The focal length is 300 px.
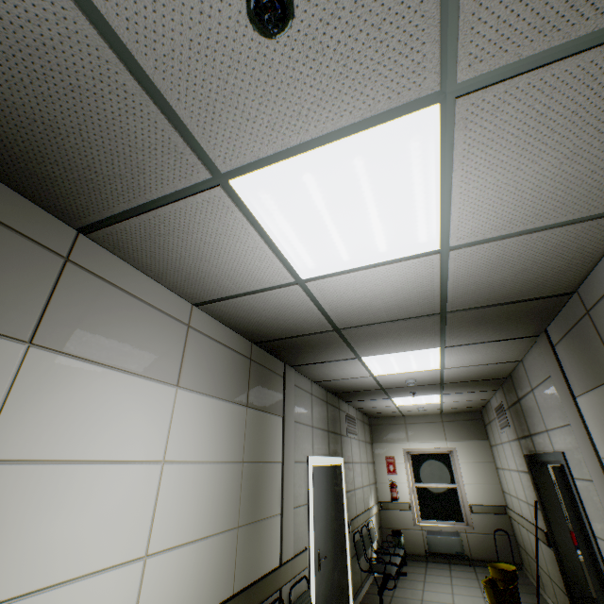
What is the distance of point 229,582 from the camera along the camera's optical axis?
2404 millimetres

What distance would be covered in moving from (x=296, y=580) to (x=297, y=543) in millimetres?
330

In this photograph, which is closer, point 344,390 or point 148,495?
point 148,495

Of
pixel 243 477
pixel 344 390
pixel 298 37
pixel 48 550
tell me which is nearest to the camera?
pixel 298 37

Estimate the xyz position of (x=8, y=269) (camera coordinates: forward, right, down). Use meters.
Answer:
(1.43, -1.39, -0.15)

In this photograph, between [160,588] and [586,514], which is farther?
[586,514]

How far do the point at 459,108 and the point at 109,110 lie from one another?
4.41ft

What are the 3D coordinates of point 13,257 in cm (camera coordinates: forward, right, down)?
(146, -139, -22)

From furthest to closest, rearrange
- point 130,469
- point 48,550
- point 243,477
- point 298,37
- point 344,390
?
point 344,390 > point 243,477 > point 130,469 > point 48,550 > point 298,37

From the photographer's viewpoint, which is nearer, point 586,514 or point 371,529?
point 586,514

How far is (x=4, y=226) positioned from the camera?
1444 mm

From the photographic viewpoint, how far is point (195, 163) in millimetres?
1368

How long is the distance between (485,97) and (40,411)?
2347 millimetres

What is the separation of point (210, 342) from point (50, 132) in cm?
185

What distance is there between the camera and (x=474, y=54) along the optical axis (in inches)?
39.8

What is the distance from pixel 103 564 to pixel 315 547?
3.24 m

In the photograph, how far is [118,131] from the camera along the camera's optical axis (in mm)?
1233

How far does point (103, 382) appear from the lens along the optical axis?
1753 mm

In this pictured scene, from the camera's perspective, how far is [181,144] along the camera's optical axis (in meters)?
1.29

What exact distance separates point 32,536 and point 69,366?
29.3 inches

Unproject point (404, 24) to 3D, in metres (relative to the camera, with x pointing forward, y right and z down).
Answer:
(0.94, 0.32, -0.86)

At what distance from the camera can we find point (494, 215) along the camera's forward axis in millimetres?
1672

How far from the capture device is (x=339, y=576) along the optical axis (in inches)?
178
